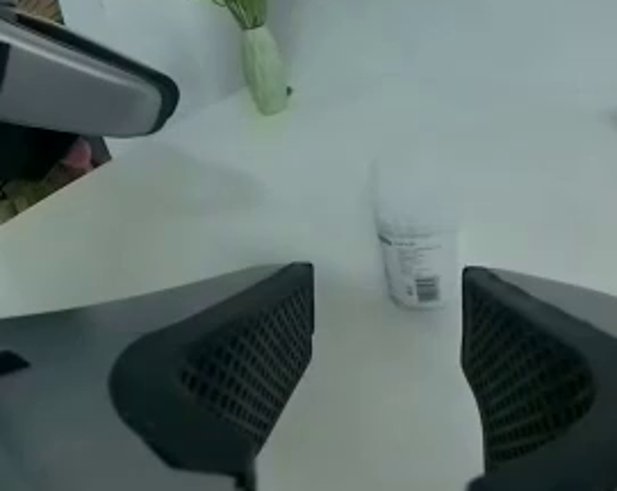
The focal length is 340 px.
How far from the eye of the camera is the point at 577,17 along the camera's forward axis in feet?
0.839

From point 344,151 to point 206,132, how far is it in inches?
9.37

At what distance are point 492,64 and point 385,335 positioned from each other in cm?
37.2

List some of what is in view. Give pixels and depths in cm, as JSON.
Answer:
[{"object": "container", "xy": [415, 235], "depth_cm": 16.8}]

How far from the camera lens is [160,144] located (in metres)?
0.501

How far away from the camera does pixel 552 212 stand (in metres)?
0.227

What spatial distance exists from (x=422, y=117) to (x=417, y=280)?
0.262 meters

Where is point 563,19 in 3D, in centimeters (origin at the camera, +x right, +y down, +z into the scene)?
(29.5, -24.3, 26.7)

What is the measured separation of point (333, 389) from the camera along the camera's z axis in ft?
0.664

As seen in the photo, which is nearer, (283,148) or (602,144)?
(602,144)

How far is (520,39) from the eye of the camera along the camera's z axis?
31.7 cm

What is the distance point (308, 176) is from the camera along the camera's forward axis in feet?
1.152

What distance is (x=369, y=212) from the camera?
29.2 cm

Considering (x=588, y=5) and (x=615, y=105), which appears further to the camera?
(x=615, y=105)

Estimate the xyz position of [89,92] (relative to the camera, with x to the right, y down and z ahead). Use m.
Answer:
(-0.076, -0.045, 0.103)

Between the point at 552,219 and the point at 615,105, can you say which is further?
the point at 615,105

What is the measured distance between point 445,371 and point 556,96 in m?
0.356

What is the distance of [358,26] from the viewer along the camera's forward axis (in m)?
0.445
